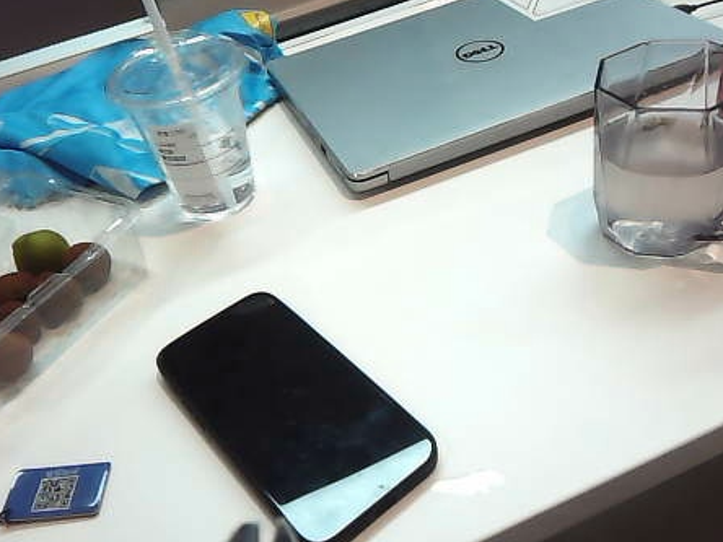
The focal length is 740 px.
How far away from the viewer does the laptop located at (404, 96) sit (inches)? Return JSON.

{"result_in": 23}

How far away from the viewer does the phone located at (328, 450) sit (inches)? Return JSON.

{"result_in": 14}

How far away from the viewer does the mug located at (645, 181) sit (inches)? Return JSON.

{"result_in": 16}

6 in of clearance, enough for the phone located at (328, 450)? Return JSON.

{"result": true}

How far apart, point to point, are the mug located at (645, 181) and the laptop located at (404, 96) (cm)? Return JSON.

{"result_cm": 24}

